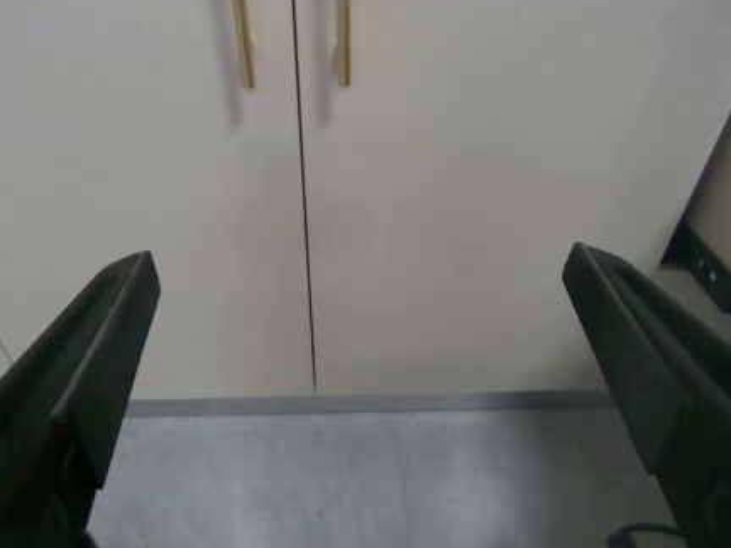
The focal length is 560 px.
proximity winner the surface at [384, 227] vs the surface at [312, 43] = the surface at [312, 43]
proximity winner the surface at [14, 149] vs the surface at [268, 251] = the surface at [14, 149]
proximity winner the surface at [305, 100] vs the surface at [325, 433] = the surface at [305, 100]
depth to the surface at [679, 146] = 55.4cm
direct distance the surface at [325, 433]–the surface at [268, 251] = 35.6cm
